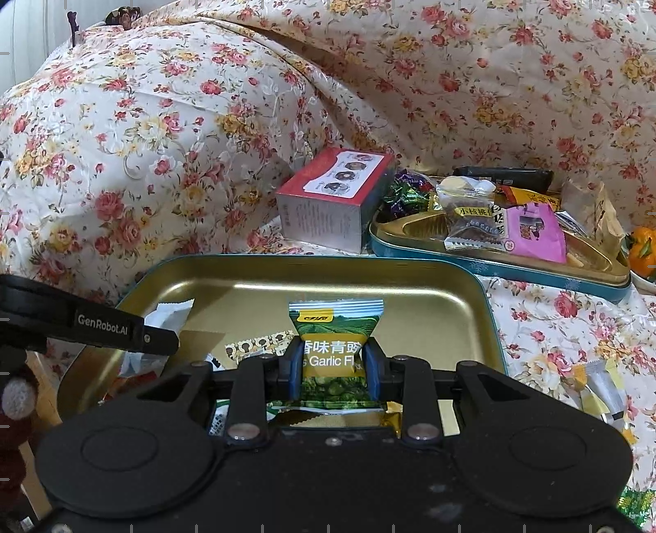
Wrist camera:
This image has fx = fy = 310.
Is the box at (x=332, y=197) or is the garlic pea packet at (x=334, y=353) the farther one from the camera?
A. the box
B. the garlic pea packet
A. the box
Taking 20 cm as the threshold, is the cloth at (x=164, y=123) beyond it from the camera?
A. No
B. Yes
B. Yes
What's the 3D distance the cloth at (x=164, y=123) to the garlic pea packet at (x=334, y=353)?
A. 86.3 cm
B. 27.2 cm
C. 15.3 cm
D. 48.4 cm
B. 27.2 cm
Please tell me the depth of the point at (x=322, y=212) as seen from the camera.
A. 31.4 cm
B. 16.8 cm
A. 31.4 cm
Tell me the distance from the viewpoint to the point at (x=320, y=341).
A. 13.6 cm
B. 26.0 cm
A. 13.6 cm
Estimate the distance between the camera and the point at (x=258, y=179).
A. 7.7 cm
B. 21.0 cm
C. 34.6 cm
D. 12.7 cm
C. 34.6 cm
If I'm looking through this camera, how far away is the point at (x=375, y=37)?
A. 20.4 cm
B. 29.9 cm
B. 29.9 cm
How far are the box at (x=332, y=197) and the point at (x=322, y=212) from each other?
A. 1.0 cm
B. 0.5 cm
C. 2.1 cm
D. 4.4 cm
C. 2.1 cm
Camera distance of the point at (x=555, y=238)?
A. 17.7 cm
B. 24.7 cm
B. 24.7 cm
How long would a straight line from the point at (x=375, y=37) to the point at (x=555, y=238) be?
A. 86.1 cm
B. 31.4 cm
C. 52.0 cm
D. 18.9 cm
B. 31.4 cm
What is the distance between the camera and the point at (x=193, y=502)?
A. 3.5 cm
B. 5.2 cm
A. 3.5 cm
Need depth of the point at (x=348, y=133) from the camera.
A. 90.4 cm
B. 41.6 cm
B. 41.6 cm
